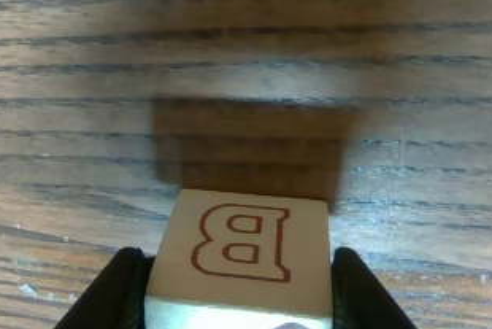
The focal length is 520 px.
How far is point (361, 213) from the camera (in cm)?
10.5
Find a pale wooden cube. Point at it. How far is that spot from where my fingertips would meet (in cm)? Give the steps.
Where the fingertips would meet: pixel (217, 279), depth ≈ 9.5 cm
Pale wooden cube: pixel (240, 296), depth ≈ 7.9 cm
Forward = object depth - fingertip depth = 7.9 - 9.5 = -1.6 cm
Right of the fingertips ≈ 0.4 cm
Down from the fingertips ≈ -0.3 cm
Total distance = √(forward² + right² + down²) = √((-1.6)² + 0.4² + (-0.3)²) = 1.7 cm
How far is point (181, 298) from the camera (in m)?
0.079
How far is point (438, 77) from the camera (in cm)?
9.0
